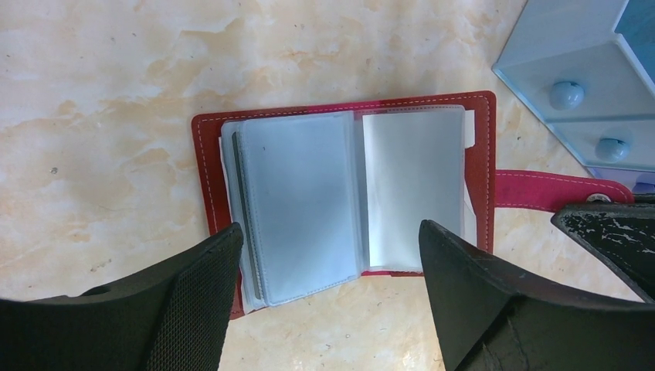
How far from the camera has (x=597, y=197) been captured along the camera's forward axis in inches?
6.21

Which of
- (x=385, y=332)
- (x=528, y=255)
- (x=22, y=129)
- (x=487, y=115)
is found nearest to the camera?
(x=22, y=129)

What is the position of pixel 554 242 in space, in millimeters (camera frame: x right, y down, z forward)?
(202, 52, 301)

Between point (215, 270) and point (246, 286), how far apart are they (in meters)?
0.061

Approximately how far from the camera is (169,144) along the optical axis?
0.500 ft

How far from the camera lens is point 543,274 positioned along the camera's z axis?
0.984 ft

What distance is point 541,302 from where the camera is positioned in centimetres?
6.2

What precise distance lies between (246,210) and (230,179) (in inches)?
0.65

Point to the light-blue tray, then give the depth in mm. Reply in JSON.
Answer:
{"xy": [534, 81], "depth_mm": 226}

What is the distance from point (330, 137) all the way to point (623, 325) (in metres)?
0.135

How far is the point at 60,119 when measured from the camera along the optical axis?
13.4cm

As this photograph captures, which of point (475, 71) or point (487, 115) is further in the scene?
point (475, 71)

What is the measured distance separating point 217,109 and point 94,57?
5.1 centimetres

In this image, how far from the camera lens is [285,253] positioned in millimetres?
165

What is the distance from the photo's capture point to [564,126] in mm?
259

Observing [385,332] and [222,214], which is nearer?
[222,214]

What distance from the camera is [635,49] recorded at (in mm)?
225

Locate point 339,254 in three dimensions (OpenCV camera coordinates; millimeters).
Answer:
(4, 37, 179)
